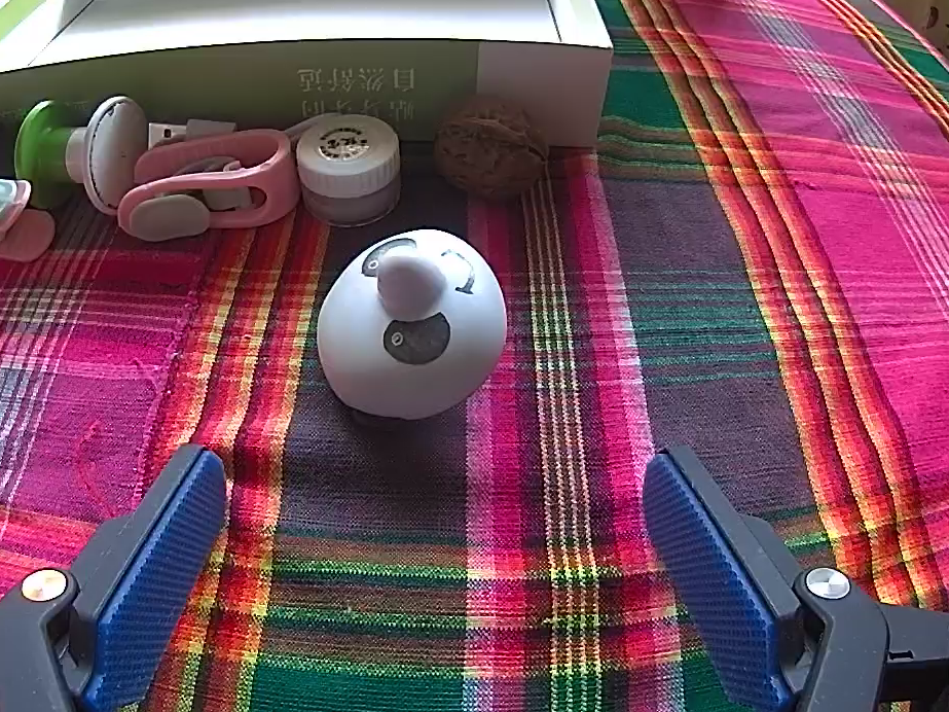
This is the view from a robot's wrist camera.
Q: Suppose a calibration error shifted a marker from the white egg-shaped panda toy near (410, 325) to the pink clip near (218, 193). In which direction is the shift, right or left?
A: left
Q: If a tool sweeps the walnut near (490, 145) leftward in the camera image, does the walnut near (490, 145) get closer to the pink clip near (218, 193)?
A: yes
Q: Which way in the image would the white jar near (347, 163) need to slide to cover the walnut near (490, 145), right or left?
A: right
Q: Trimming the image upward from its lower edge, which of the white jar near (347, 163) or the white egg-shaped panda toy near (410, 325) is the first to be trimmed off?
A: the white egg-shaped panda toy
